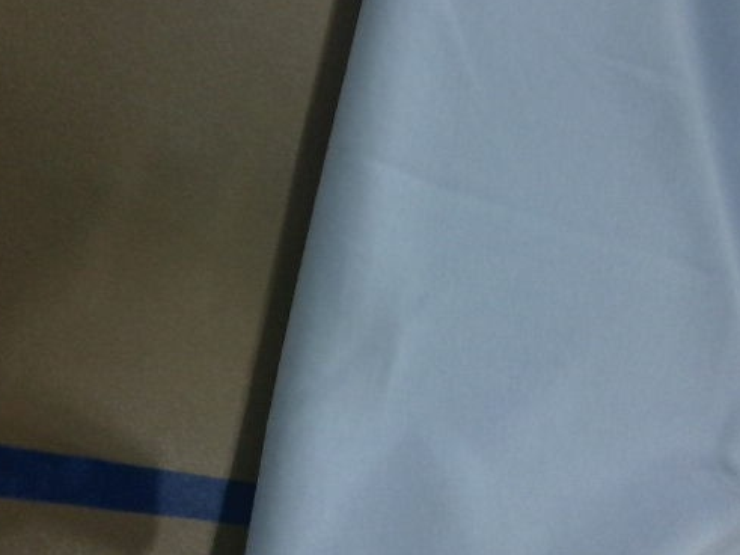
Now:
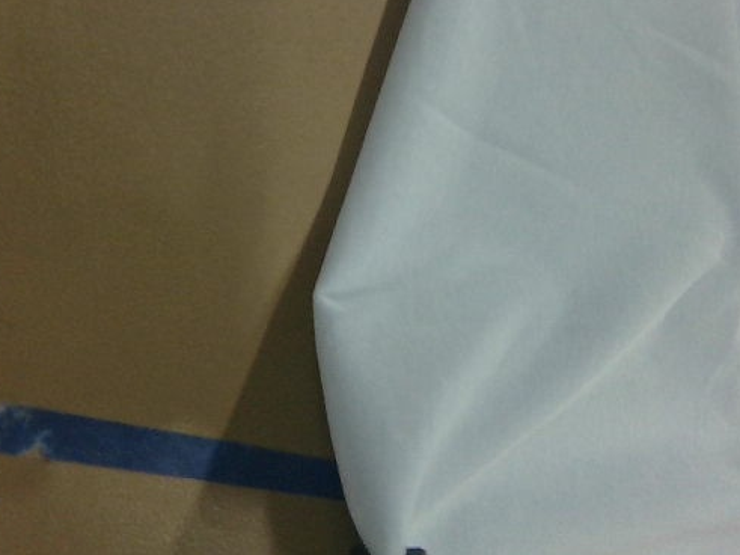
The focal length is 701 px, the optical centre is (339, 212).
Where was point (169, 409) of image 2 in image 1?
[17, 421]
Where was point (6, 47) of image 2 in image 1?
out of view
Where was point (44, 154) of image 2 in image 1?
out of view
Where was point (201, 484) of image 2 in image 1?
[59, 507]
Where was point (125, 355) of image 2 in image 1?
out of view
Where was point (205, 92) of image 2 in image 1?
[49, 67]
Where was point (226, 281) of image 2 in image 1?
[82, 276]
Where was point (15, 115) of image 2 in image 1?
out of view
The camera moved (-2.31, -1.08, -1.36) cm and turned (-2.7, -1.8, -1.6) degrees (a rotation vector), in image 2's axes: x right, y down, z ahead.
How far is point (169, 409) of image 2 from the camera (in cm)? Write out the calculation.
Same point in image 1: (17, 421)
Lens distortion: small
Corrected for the turn = (17, 421) rotated by (2.7, 1.8, 1.6) degrees = (42, 374)
Shift in x = 42 - 169 = -127 px
Pixels from centre = 42 - 339 = -297 px
Depth = (focal length · move right - pixels from centre · move ahead) / shift = (701 · (-2.31) - (-297) · (-1.36)) / (-127) = (-1619.31 - 403.92) / (-127) = -2023.23 / (-127) = 15.9 cm
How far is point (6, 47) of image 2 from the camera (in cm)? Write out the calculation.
Same point in image 1: out of view, so can't triangulate
Depth by eye ≈ 13.1 cm
